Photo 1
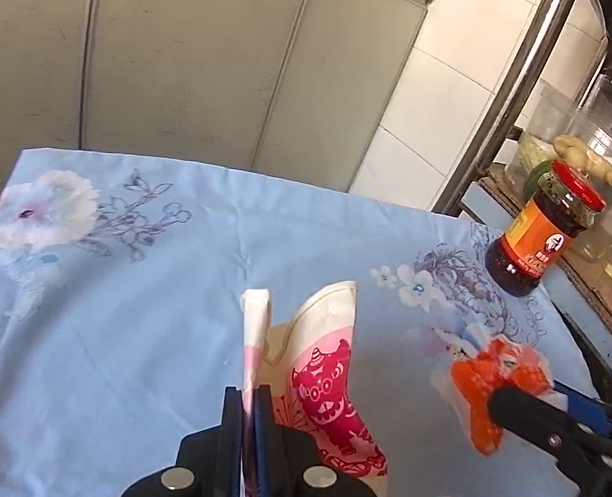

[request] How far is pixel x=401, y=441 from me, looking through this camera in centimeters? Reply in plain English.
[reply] The camera depth at pixel x=401, y=441 is 21.0 cm.
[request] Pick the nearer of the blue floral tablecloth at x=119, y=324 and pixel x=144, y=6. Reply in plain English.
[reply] Of the blue floral tablecloth at x=119, y=324 and pixel x=144, y=6, the lower depth value goes to the blue floral tablecloth at x=119, y=324.
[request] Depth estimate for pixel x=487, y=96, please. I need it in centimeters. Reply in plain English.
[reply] In camera coordinates, pixel x=487, y=96 has a depth of 84.3 cm.
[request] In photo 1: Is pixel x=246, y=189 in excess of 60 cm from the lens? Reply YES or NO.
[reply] NO
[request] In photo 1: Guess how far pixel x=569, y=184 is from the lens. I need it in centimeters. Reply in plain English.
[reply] Judging by eye, pixel x=569, y=184 is 30.6 cm from the camera.
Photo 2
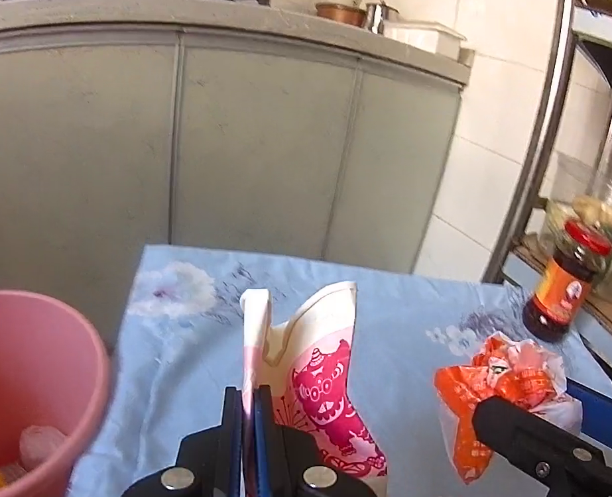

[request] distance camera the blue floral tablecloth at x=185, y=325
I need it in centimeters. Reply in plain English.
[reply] The camera is separated from the blue floral tablecloth at x=185, y=325 by 30.5 cm.
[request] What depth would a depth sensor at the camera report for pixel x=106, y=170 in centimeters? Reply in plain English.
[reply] Judging by eye, pixel x=106, y=170 is 66.2 cm from the camera.
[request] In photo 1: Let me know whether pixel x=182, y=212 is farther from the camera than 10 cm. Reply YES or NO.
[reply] YES
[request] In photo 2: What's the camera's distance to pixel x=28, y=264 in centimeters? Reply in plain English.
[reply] The range from the camera to pixel x=28, y=264 is 64.7 cm.
